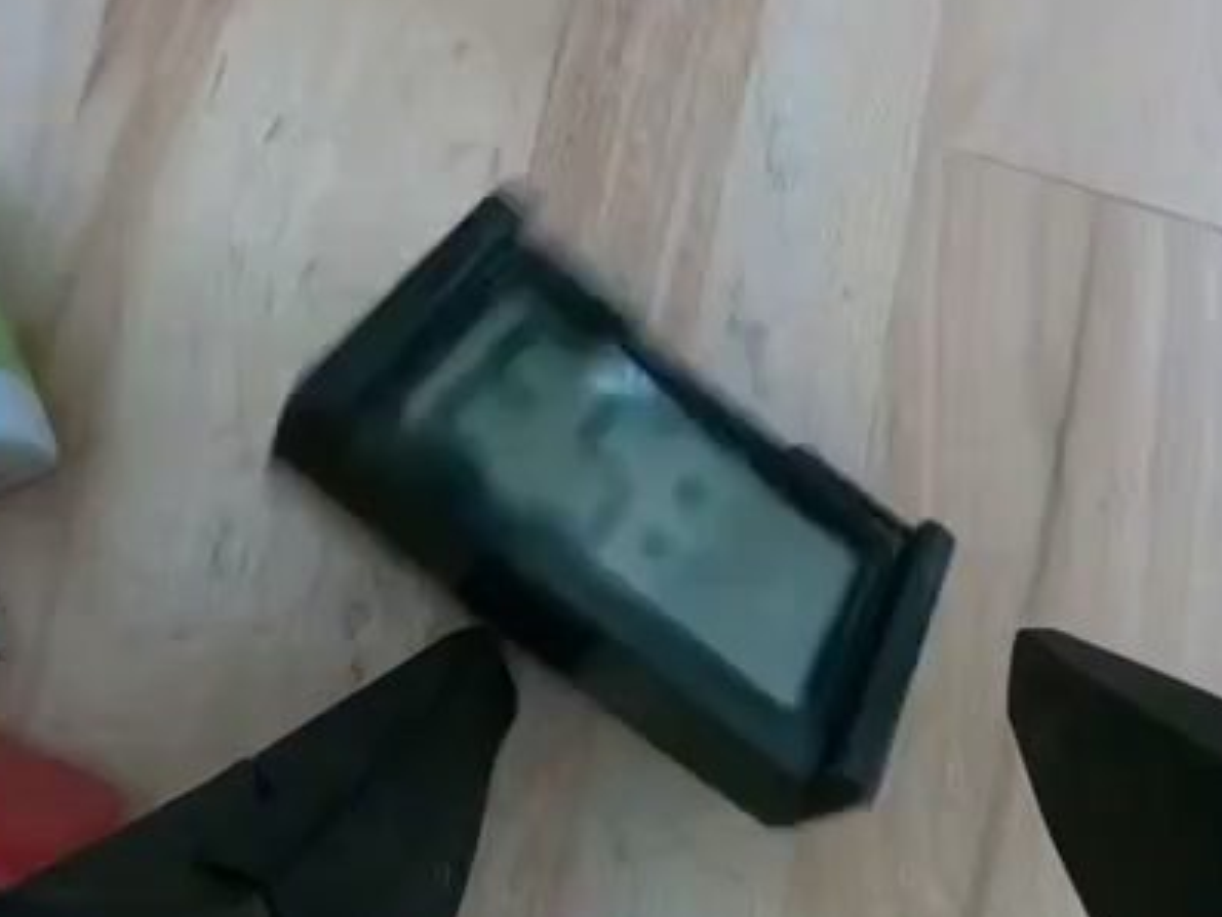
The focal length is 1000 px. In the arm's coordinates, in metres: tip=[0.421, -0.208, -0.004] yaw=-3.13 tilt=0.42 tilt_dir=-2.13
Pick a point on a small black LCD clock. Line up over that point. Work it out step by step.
Small black LCD clock: pixel (657, 540)
Going straight down, the gripper lands at: (747, 665)
Gap right in the image ≈ -0.013 m
Gap up in the image ≈ 0.014 m
Image right, in the arm's axes = (cos(yaw), sin(yaw)) = (cos(-3.13), sin(-3.13)) = (-1.000, -0.012)
Image up, in the arm's axes = (-sin(yaw), cos(yaw)) = (0.012, -1.000)
Move = gap right * image right + gap up * image up = -0.013 * (-1.000, -0.012) + 0.014 * (0.012, -1.000) = (0.013, -0.014) m
Goal = tip + move = (0.421, -0.208) + (0.013, -0.014) = (0.434, -0.222) m
Length of the move = sqrt(0.013^2 + (-0.014)^2) = 0.019 m
Lined up to begin with (within 0.02 m)? 0.019 < 0.02, so yes
